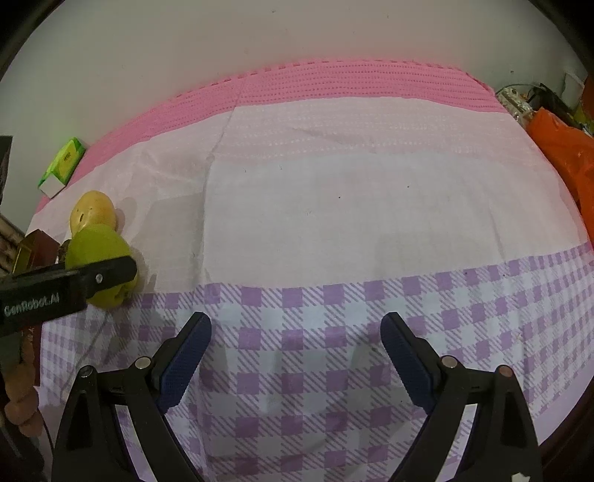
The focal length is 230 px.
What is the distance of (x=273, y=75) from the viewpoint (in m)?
0.30

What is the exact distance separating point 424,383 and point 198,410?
125 mm

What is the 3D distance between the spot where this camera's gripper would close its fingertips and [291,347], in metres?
0.02

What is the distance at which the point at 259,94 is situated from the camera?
0.886 ft

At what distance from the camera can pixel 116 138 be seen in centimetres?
31.9

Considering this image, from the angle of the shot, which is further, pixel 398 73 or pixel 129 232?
pixel 398 73

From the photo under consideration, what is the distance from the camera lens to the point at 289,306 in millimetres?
138

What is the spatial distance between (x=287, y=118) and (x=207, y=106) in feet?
0.52

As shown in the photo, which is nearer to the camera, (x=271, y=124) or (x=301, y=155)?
(x=301, y=155)

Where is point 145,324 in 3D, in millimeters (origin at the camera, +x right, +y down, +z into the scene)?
(-116, 56, 143)

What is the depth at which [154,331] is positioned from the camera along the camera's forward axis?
14.0 cm

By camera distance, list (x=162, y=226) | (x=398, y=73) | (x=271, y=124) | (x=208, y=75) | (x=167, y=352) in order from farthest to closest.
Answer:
(x=208, y=75)
(x=398, y=73)
(x=271, y=124)
(x=162, y=226)
(x=167, y=352)

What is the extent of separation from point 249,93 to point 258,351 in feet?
1.11

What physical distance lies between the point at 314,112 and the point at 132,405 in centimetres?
28.7

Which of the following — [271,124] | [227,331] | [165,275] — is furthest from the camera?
[271,124]

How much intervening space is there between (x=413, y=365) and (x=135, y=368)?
0.10 metres

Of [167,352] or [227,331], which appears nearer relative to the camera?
[167,352]

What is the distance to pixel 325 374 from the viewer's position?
0.12m

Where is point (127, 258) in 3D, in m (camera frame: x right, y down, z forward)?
(-0.120, 0.004, 0.131)

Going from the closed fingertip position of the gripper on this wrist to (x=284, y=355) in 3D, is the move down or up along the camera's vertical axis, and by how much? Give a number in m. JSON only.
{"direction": "down", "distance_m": 0.023}

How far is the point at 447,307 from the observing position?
0.12 m

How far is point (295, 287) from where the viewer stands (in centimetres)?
14.2

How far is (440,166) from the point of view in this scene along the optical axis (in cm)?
17.3

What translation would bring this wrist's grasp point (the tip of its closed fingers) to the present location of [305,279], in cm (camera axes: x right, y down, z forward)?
(0.5, -2.0, 1.5)

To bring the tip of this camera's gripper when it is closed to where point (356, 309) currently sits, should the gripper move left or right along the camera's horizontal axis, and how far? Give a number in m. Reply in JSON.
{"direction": "right", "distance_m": 0.035}

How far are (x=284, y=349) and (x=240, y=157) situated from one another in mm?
173

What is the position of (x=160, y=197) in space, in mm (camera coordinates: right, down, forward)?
(-138, -56, 200)
